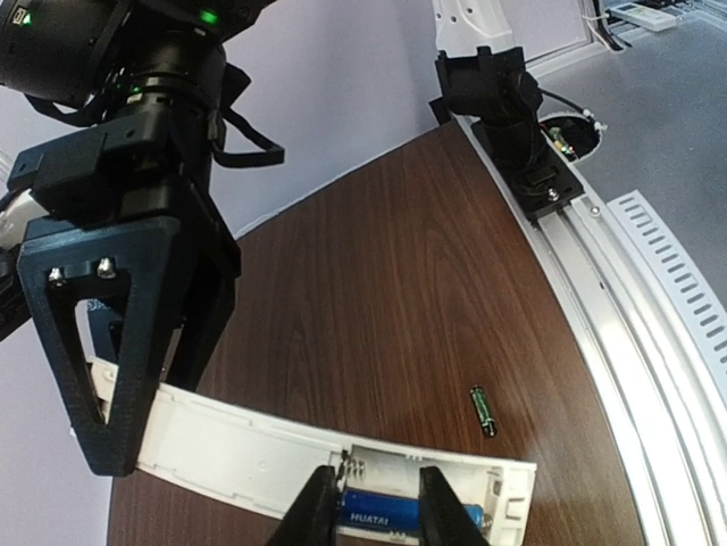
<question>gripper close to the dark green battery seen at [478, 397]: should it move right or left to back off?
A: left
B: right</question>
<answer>A</answer>
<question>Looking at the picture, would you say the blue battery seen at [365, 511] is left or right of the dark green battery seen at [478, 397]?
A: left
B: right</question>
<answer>A</answer>
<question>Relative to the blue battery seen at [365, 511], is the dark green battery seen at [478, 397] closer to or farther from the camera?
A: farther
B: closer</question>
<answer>A</answer>
